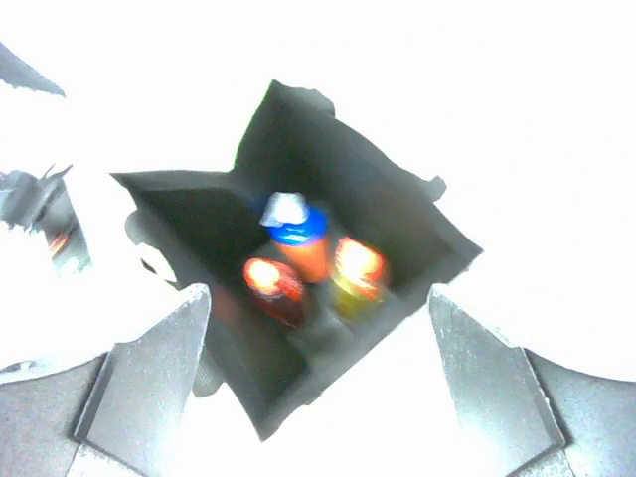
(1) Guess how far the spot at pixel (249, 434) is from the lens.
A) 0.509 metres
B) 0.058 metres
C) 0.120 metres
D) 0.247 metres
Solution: A
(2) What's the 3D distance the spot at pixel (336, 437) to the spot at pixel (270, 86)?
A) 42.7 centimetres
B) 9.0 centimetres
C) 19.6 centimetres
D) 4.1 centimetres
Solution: A
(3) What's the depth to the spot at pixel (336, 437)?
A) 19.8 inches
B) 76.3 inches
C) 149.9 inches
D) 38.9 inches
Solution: A
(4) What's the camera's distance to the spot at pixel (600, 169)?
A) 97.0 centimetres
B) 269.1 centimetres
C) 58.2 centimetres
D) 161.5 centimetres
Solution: C
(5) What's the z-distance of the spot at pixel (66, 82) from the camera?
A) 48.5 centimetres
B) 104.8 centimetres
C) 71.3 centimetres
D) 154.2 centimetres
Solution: C
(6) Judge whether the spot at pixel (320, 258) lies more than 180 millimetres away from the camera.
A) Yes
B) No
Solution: A
